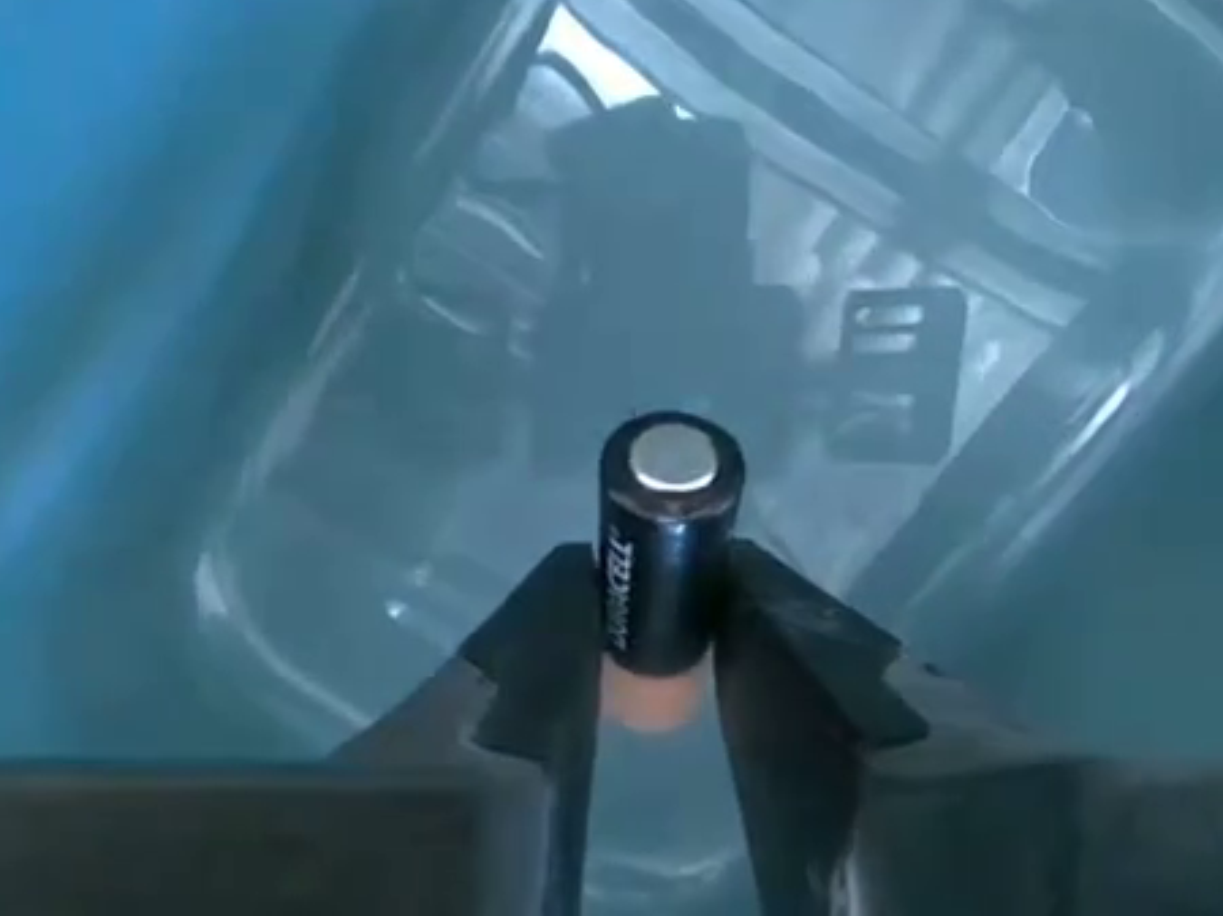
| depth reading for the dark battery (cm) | 8.4 |
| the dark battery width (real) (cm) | 1.3 |
